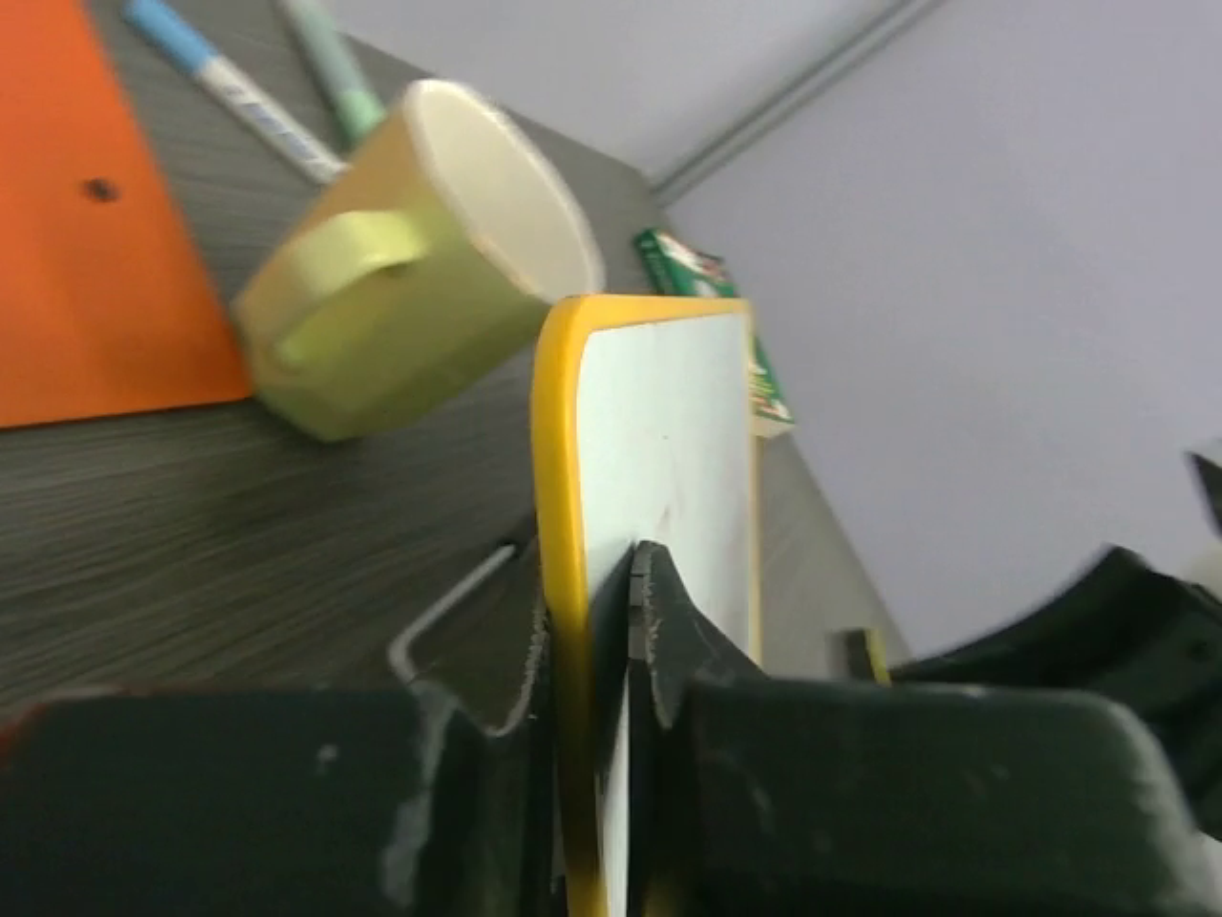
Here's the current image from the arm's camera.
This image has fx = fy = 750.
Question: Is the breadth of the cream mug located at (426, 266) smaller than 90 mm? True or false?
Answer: True.

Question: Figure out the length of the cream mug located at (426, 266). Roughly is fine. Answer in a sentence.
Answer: The span of the cream mug located at (426, 266) along its longest direction is 124 mm.

